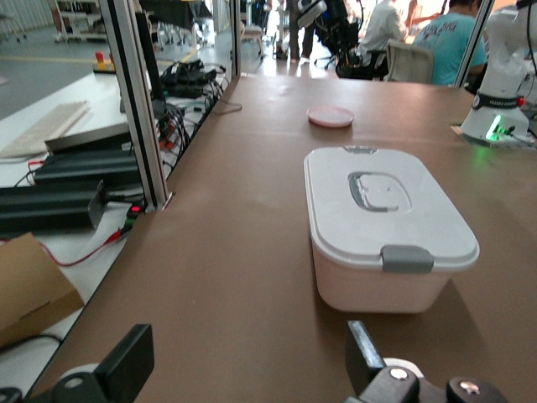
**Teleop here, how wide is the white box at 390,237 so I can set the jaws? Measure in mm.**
roughly 234 mm

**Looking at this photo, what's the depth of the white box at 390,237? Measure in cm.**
It's about 45 cm away.

